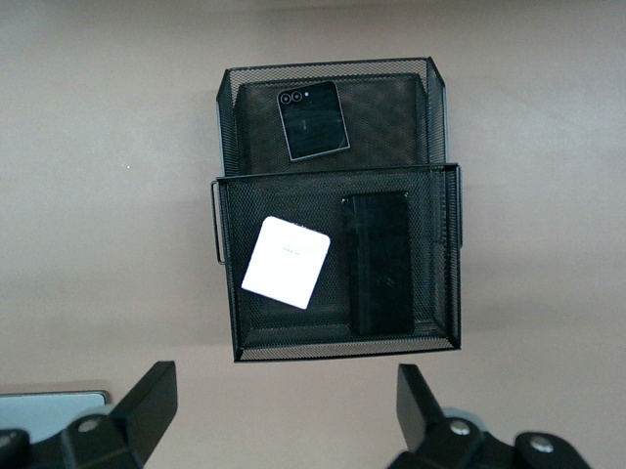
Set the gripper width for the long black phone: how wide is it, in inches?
2.6
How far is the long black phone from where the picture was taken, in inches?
16.0
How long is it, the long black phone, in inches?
6.1
